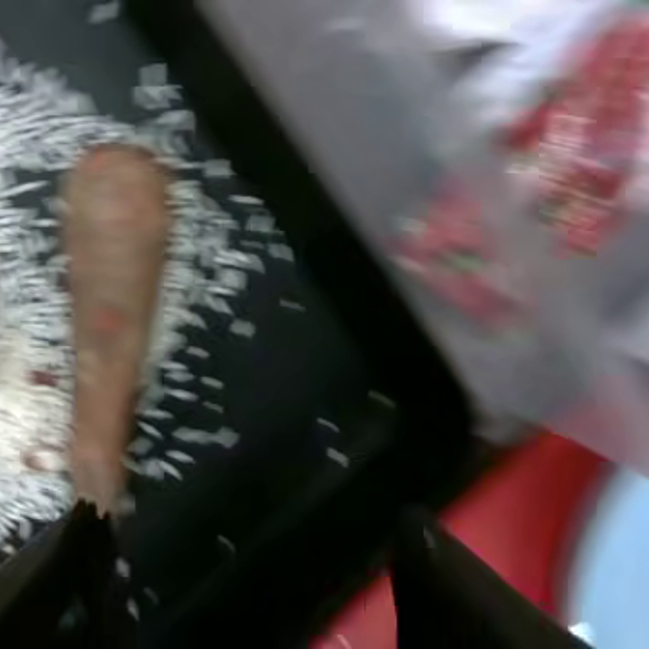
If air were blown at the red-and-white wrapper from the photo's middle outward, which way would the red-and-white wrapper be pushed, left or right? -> Right
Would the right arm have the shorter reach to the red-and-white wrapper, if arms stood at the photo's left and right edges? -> Yes
